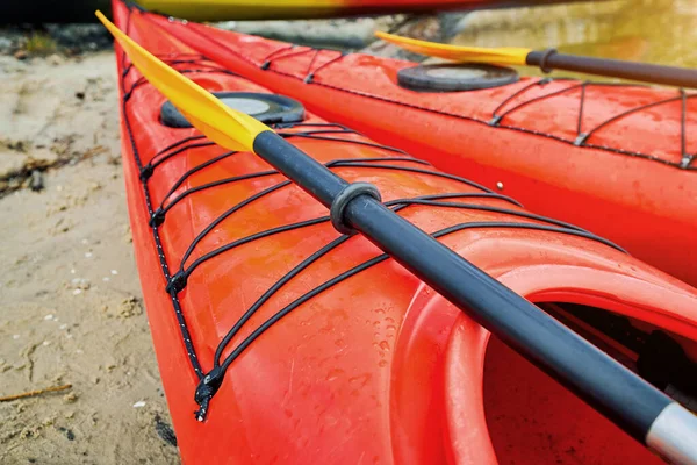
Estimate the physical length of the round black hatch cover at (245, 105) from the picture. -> 0.256 m
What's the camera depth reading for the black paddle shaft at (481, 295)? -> 0.588 m
